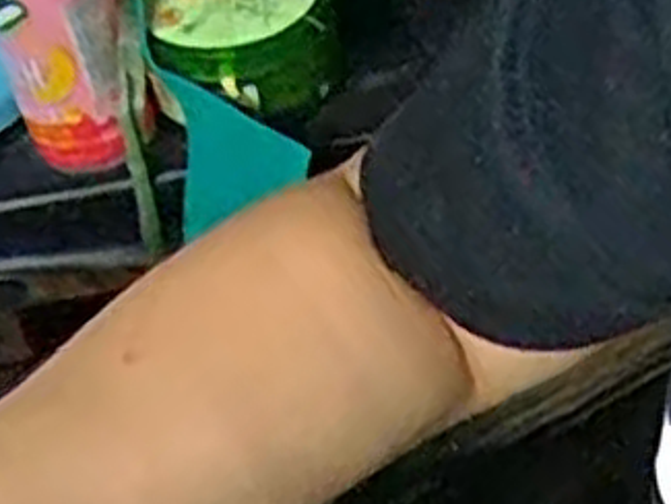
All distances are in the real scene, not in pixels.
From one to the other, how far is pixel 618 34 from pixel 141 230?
40.2 cm

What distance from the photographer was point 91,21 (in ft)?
2.004

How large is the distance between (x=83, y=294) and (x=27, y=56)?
0.464 feet

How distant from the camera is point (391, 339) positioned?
14.34 inches

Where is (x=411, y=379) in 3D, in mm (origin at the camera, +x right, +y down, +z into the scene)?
(22, 36, 365)

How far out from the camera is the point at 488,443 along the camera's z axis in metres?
0.388

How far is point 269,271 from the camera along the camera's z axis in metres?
0.353

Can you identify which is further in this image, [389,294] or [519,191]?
[389,294]

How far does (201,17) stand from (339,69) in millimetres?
74

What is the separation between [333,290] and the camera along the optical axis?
359mm

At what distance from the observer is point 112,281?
69.2cm

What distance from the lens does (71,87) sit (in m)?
0.618

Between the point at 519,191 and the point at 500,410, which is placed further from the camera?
the point at 500,410

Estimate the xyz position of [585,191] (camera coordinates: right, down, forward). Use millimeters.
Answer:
(59, -14, 306)

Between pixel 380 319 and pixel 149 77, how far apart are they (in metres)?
0.306

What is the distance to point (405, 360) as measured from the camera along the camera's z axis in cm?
36.5

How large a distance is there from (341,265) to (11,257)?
1.134 ft

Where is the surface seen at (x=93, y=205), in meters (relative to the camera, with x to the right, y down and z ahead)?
(-0.122, -0.023, 0.663)

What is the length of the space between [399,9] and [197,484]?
1.448 feet

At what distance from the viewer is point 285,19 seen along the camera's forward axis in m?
0.633
